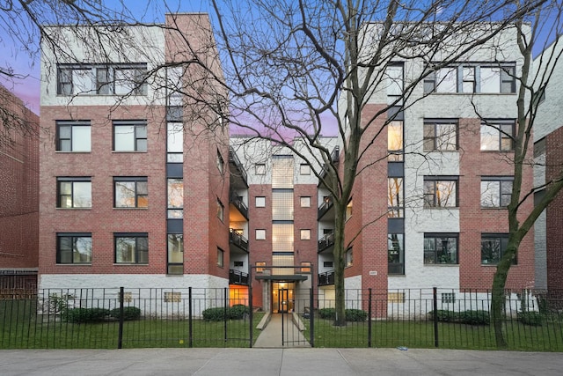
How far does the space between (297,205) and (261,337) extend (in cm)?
2314

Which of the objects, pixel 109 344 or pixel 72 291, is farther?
pixel 72 291

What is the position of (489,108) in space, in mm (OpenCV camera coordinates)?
(11687, -4448, 23219)

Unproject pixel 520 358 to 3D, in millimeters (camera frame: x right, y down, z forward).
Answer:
(6104, 4361, 10562)

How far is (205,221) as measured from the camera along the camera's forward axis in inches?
890

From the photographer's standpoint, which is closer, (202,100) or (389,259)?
(202,100)

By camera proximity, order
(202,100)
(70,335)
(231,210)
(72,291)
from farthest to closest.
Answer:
1. (231,210)
2. (72,291)
3. (70,335)
4. (202,100)

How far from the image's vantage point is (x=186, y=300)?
21.8 m

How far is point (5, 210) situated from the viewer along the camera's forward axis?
27.7 meters

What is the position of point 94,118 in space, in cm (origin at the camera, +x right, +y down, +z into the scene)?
(-1023, -380, 2262)

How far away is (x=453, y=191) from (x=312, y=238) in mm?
16308

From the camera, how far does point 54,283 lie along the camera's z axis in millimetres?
22016

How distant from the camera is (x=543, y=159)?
26594 millimetres

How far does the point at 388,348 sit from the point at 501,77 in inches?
730

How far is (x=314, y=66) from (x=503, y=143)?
1797cm

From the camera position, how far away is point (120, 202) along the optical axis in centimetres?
2281

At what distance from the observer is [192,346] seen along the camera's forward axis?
1181cm

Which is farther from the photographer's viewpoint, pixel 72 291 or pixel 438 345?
pixel 72 291

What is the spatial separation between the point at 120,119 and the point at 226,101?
13.4m

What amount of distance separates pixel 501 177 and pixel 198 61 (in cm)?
2005

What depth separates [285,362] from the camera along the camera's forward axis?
9.70 metres

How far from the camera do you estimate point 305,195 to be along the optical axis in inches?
1491

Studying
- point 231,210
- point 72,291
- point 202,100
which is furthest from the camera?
point 231,210
